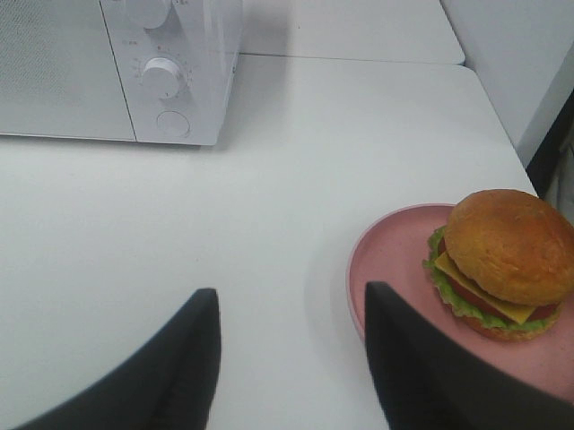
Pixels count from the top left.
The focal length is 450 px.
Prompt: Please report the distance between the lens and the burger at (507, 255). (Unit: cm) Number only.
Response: 33.9

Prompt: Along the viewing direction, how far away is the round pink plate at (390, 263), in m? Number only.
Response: 0.421

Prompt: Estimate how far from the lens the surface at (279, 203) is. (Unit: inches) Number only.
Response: 19.0

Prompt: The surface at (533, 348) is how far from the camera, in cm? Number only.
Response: 37.2

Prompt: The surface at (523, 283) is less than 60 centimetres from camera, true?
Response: yep

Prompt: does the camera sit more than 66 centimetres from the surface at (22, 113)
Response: nope

